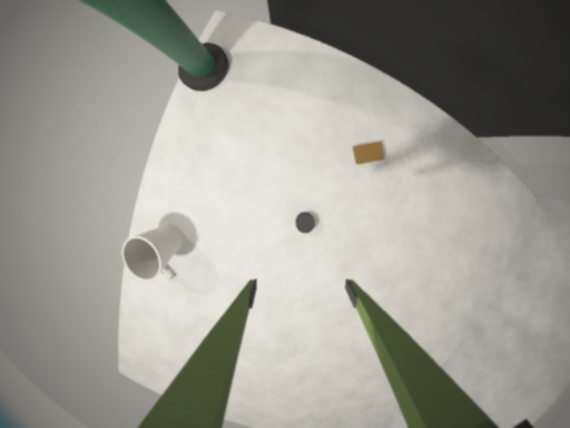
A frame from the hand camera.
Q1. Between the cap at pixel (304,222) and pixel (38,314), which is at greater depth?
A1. Pixel (38,314).

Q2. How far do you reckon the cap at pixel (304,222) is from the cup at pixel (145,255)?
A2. 28.3 centimetres.

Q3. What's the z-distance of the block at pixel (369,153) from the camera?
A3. 38.0 centimetres.

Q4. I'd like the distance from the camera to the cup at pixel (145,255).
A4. 37.9 centimetres.

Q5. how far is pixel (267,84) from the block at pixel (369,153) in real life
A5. 20.4 centimetres.

